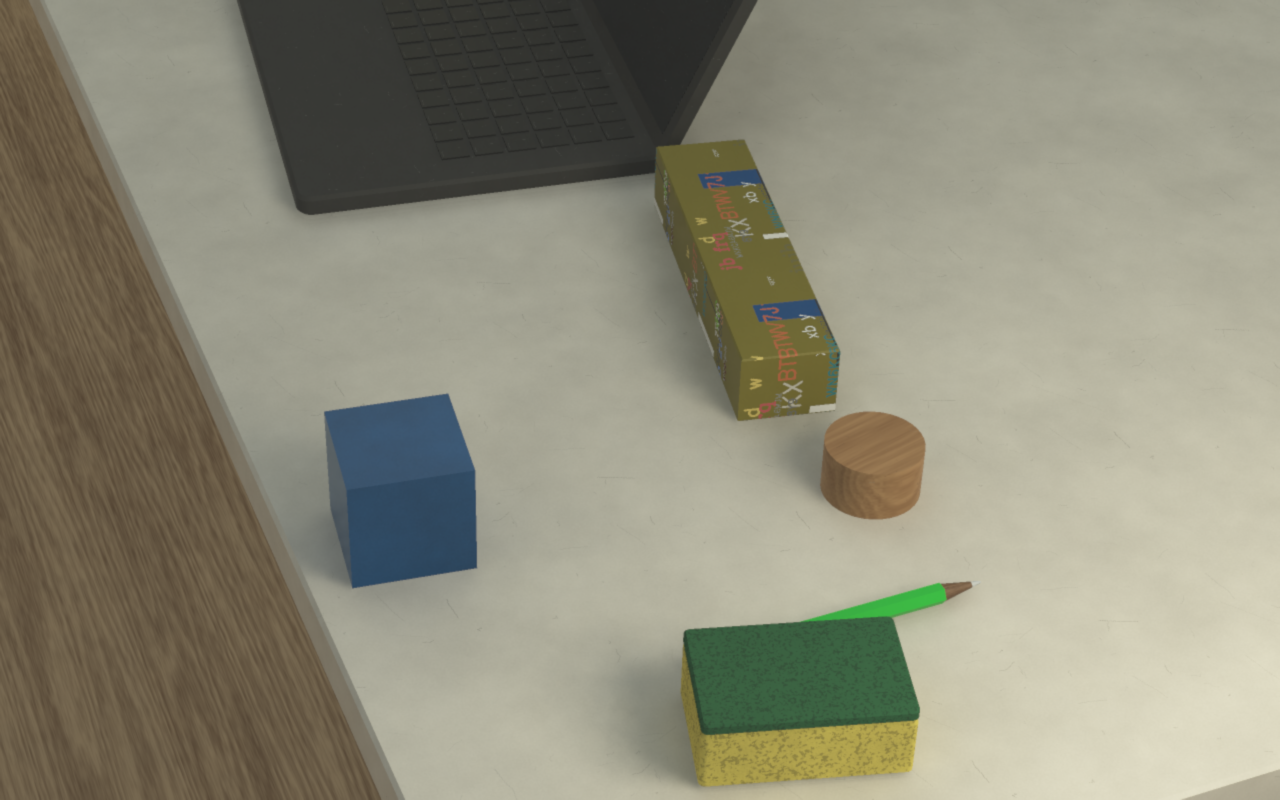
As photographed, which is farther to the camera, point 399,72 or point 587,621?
point 399,72

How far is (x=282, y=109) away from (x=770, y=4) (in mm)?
329

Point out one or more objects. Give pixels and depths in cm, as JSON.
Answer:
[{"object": "cylinder", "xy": [872, 465], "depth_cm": 114.7}, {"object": "cube", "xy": [401, 490], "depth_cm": 108.5}]

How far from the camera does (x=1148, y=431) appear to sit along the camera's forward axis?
1.217 meters

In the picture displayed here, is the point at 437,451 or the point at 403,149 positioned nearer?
the point at 437,451

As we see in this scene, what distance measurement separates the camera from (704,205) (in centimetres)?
129.9

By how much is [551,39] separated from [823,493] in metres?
0.432

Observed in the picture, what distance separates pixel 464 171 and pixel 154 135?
18.7 centimetres

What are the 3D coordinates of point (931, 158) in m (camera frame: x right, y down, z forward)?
(0.167, -0.138, 1.413)

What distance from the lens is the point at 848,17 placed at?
1.543 meters

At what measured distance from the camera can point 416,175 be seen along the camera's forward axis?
136.3cm

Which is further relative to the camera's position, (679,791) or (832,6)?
(832,6)

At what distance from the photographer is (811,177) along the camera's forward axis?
1394mm

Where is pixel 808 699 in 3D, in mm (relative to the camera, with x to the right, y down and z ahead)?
(69, 122, 1010)

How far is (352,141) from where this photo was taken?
1389 millimetres

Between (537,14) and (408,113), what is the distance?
0.455 feet

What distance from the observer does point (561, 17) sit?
150.7 cm

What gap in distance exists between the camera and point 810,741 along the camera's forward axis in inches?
39.71
